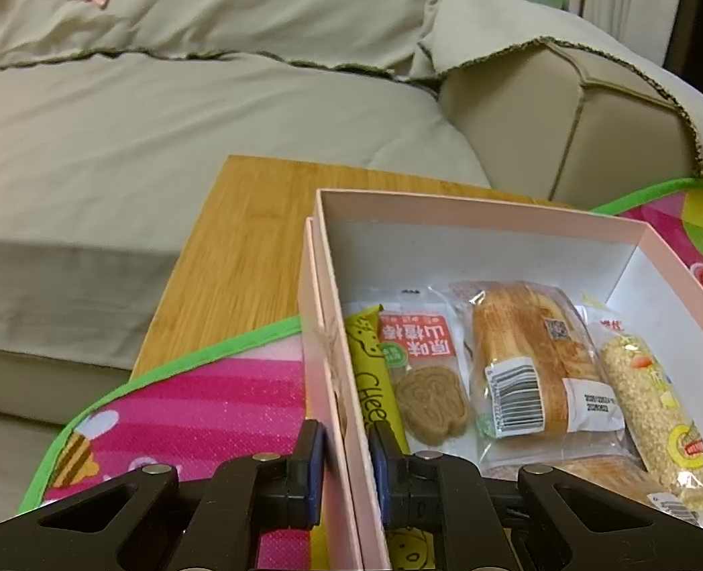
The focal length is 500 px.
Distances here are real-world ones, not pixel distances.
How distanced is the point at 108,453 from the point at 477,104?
2.056 feet

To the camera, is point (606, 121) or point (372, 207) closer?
point (372, 207)

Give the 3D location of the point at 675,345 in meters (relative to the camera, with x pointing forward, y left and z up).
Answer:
(0.217, -0.166, -0.029)

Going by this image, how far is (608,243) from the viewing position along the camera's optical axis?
25.2cm

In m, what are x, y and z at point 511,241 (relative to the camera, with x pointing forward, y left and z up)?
(0.245, -0.081, 0.023)

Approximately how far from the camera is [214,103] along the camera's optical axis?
2.096 ft

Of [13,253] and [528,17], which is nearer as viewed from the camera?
[13,253]

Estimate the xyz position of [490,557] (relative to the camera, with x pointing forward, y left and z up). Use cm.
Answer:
(6.2, -2.0, -3.8)

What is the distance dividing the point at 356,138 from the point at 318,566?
543mm

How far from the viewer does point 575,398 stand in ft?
0.626

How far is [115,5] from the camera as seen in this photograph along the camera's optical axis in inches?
31.47

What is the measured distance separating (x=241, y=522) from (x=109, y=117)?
653 millimetres

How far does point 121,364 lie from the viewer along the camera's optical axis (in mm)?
525

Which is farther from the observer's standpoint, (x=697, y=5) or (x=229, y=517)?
(x=697, y=5)

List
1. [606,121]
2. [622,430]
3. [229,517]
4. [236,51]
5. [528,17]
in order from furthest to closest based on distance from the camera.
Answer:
[236,51], [528,17], [606,121], [622,430], [229,517]

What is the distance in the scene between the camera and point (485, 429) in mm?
193

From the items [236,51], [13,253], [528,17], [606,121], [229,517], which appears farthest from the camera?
[236,51]

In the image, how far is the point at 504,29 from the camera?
0.541 m

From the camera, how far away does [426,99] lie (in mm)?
821

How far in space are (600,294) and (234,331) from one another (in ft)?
0.674

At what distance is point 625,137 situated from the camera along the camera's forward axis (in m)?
0.393

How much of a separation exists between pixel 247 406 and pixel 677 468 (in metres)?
0.186

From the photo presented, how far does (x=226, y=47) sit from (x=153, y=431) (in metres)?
0.879
